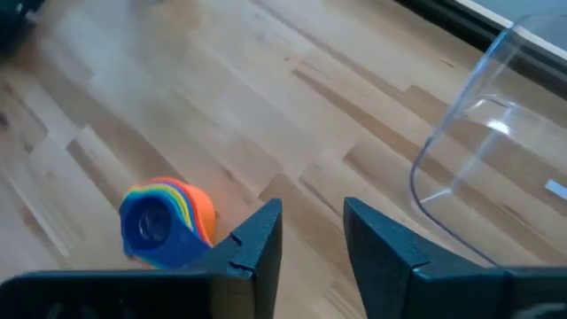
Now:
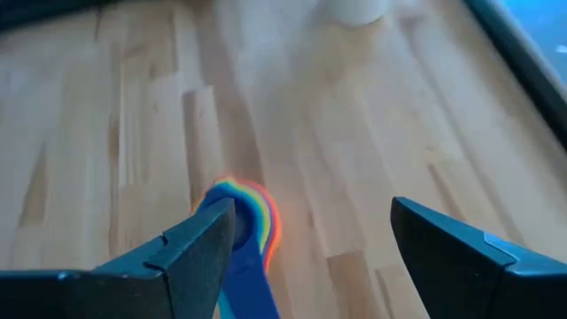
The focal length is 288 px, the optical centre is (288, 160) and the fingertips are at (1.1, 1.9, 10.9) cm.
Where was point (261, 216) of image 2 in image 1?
[173, 199]
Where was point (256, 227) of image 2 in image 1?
[173, 209]
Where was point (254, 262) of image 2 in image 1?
[188, 236]
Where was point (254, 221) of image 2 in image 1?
[168, 205]
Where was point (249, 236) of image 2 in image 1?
[172, 220]
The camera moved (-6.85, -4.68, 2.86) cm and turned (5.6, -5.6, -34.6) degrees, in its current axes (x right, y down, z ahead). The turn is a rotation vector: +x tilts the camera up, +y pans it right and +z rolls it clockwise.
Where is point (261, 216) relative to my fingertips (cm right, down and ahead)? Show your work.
In image 1: (173, 199)
Lens distortion: small
Without the rotation = (173, 199) rotated by (-5.6, 5.6, 34.6) degrees = (193, 162)
Parallax in x = 193 - 261 = -68 px
Pixels from centre = 193 - 288 = -95 px
Depth = (focal length * move right - pixels from centre * move ahead) / parallax = (288 * (-6.85) - (-95) * 2.86) / (-68) = (-1972.8 - (-271.7)) / (-68) = -1701.1 / (-68) = 25.0 cm
Right of the camera = (x - centre x) * depth / focal length = (261 - 288) * 25.0 / 288 = -2.3 cm
Down from the camera = (y - centre y) * depth / focal length = (216 - 160) * 25.0 / 288 = 4.9 cm
From the fingertips = (right, down, depth) - fingertips = (-2.3, 4.9, 25.0) - (1.1, 1.9, 10.9) = (-3.4, 3.0, 14.1) cm
Would closing now pinch that exact spot? no
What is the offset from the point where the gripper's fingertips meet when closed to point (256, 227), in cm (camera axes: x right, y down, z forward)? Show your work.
In image 1: (173, 209)
Lens distortion: small
Without the rotation = (173, 209) rotated by (-5.6, 5.6, 34.6) degrees = (187, 170)
Parallax in x = 187 - 256 = -69 px
Pixels from centre = 187 - 288 = -101 px
Depth = (focal length * move right - pixels from centre * move ahead) / parallax = (288 * (-6.85) - (-101) * 2.86) / (-69) = (-1972.8 - (-288.86)) / (-69) = -1683.94 / (-69) = 24.4 cm
Right of the camera = (x - centre x) * depth / focal length = (256 - 288) * 24.4 / 288 = -2.7 cm
Down from the camera = (y - centre y) * depth / focal length = (227 - 160) * 24.4 / 288 = 5.7 cm
From the fingertips = (right, down, depth) - fingertips = (-2.7, 5.7, 24.4) - (1.1, 1.9, 10.9) = (-3.8, 3.8, 13.5) cm
Would closing now pinch that exact spot? no
